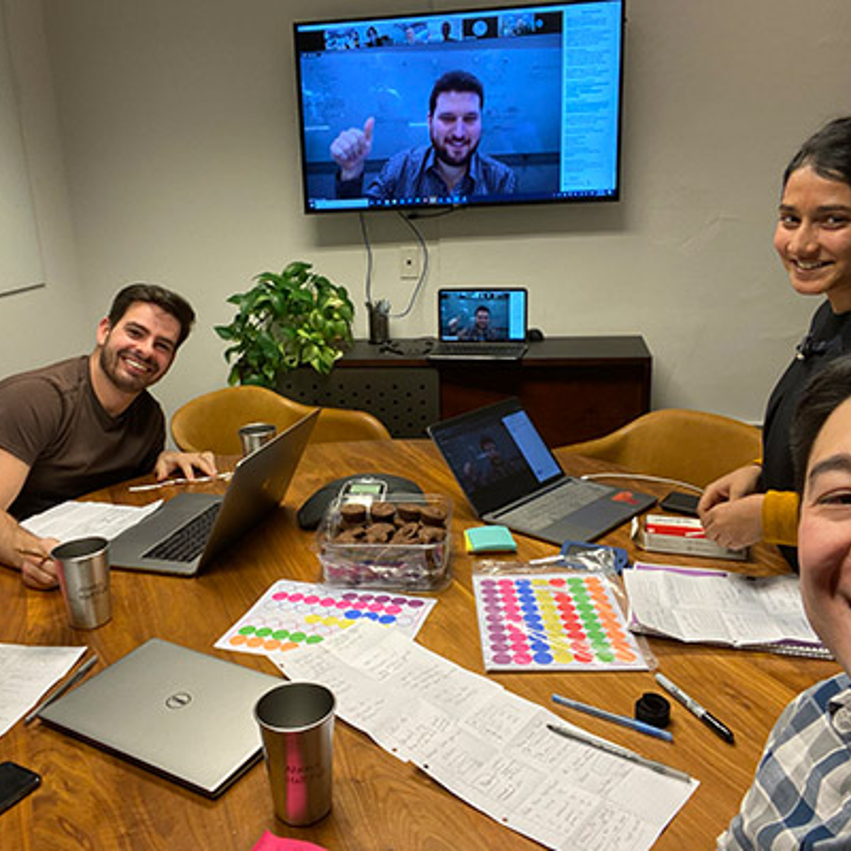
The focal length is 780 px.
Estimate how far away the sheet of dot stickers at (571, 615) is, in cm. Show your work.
Opposite edges: (480, 646), (643, 646)
Physical size parallel to the image plane ≈ 26.0 cm
Apparent size = 643 - 480 = 163 px
Depth = focal length · physical size / apparent size = 780 · 26.0 / 163 = 124.4 cm
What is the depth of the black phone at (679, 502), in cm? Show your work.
Opposite edges: (661, 501), (698, 507)
Physical size parallel to the image plane ≈ 8.3 cm
Apparent size = √((698 - 661)² + (507 - 501)²) = 37 px
Depth = focal length · physical size / apparent size = 780 · 8.3 / 37 = 175.0 cm
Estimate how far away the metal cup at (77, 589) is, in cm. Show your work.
Opposite edges: (77, 539), (98, 629)
Physical size parallel to the image plane ≈ 15.2 cm
Apparent size = √((98 - 77)² + (629 - 539)²) = 92 px
Depth = focal length · physical size / apparent size = 780 · 15.2 / 92 = 128.9 cm
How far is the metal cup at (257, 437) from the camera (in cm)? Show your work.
Opposite edges: (237, 433), (277, 433)
Physical size parallel to the image plane ≈ 10.5 cm
Apparent size = 277 - 237 = 40 px
Depth = focal length · physical size / apparent size = 780 · 10.5 / 40 = 204.8 cm
